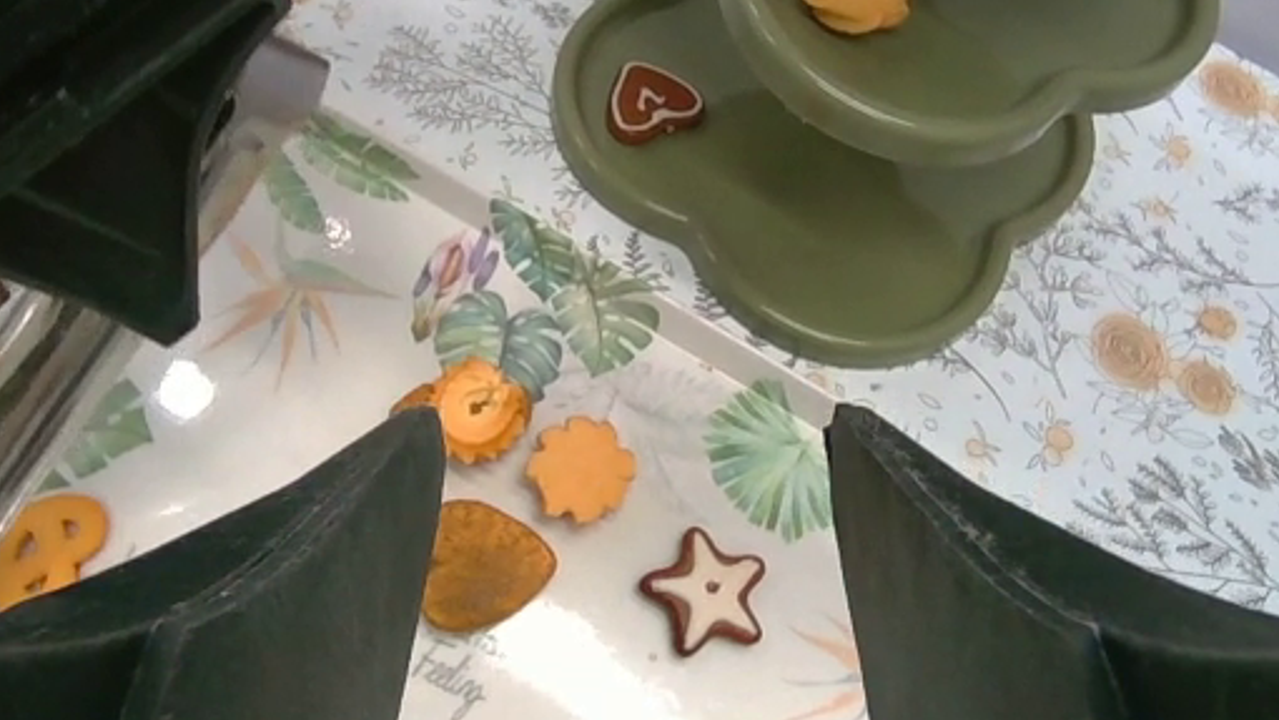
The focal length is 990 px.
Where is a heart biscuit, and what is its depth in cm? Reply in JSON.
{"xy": [648, 99], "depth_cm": 49.2}
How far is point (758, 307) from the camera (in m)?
0.450
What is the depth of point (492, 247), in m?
0.453
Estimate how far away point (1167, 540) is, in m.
0.438
